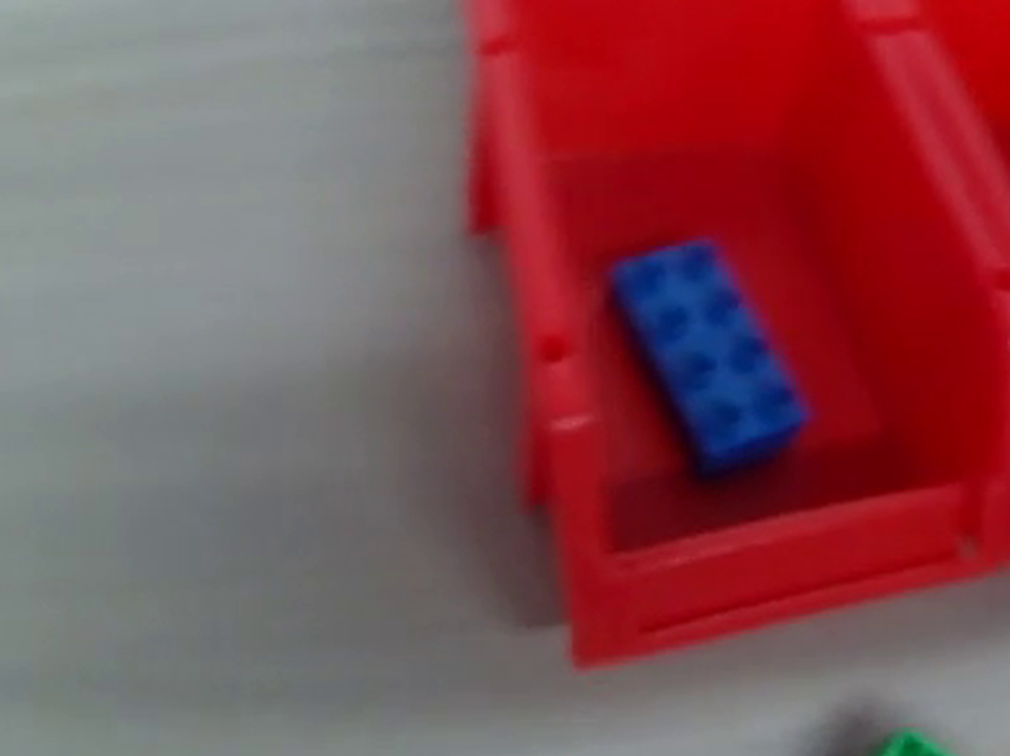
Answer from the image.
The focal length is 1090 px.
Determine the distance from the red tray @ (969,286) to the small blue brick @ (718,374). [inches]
about 2.9 inches

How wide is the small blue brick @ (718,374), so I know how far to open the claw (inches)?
about 1.4 inches

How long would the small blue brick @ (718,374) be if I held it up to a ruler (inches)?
about 2.6 inches

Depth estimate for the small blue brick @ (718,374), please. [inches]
about 11.7 inches

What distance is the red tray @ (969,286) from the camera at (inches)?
about 10.4 inches

